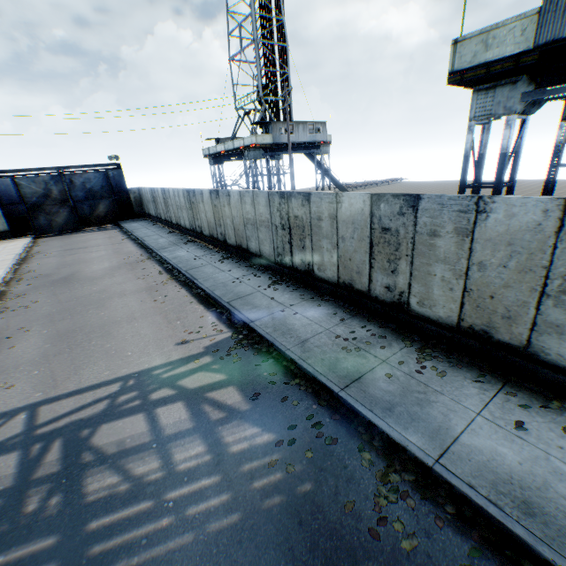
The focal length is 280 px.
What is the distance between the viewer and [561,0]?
20.0 ft

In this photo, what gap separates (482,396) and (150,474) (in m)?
6.02

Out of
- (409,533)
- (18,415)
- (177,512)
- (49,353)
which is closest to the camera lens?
(409,533)

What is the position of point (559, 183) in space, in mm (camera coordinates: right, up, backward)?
(30685, 11047, -31422)

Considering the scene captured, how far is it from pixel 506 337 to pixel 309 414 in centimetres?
419

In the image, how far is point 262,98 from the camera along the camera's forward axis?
28.8 metres

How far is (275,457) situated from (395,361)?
3351 millimetres

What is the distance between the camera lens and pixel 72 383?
22.9 feet

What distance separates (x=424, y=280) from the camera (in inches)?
264

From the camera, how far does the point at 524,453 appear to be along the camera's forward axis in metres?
4.25

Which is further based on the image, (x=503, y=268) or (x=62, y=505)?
(x=503, y=268)

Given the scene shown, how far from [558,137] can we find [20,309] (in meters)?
26.0

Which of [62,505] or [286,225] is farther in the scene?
[286,225]

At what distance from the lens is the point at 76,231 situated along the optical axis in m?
29.7

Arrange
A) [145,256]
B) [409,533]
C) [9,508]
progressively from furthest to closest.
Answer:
[145,256] > [9,508] > [409,533]

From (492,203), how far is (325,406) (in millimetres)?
4923

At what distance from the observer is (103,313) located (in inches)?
414

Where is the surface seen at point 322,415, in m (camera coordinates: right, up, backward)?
(0.76, -2.55, -5.45)

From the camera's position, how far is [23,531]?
404 cm

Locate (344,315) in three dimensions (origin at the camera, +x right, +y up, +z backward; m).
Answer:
(1.84, -0.97, -8.48)

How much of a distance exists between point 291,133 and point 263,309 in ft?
78.8

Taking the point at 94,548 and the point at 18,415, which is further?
the point at 18,415

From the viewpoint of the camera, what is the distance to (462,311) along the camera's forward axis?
6.18 meters
